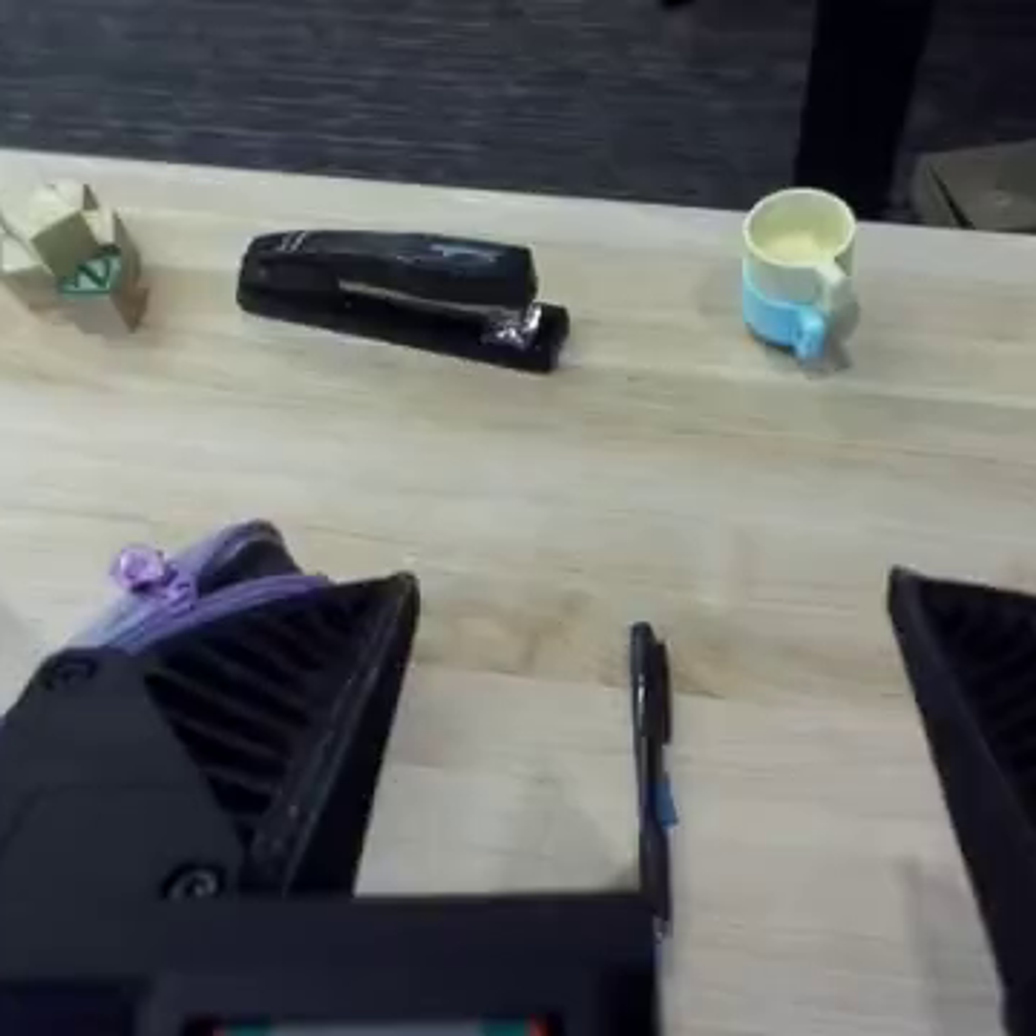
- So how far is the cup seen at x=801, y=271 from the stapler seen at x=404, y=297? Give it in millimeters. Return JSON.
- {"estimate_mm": 208}
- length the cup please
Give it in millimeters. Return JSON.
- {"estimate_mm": 85}
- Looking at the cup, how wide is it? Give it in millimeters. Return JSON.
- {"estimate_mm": 57}
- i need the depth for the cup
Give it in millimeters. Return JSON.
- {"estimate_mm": 515}
